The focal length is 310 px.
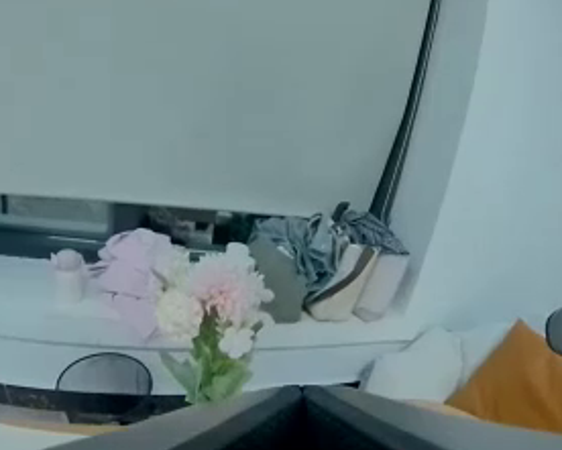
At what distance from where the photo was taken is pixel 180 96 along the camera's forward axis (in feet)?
2.396

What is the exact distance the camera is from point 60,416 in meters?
0.615

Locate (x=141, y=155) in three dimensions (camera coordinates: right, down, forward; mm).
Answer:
(-354, -177, 744)

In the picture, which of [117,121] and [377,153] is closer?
[117,121]

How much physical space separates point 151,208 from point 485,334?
3.628 feet

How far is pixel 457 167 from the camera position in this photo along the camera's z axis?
2.640ft

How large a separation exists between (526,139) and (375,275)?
71.1cm

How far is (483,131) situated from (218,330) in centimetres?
93.7

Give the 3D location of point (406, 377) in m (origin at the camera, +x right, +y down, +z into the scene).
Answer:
(0.370, 0.456, 0.808)

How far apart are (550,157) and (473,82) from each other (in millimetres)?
505

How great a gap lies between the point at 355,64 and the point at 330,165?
12.72 inches

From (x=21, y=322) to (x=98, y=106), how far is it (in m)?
0.538

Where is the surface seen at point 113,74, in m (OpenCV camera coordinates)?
(-0.403, -0.362, 0.656)

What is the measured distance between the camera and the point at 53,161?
2.189ft

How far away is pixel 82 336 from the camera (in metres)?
0.618

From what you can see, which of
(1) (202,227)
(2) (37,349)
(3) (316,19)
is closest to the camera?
(2) (37,349)

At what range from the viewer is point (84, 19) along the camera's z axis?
58.9cm

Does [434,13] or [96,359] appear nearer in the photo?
[96,359]

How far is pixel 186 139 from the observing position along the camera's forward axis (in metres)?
0.772

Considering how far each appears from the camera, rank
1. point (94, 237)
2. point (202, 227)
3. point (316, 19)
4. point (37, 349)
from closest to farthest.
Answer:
point (37, 349)
point (316, 19)
point (94, 237)
point (202, 227)

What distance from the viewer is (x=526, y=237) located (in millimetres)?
972

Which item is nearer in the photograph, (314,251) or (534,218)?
(314,251)

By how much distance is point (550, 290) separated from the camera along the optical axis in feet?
3.698
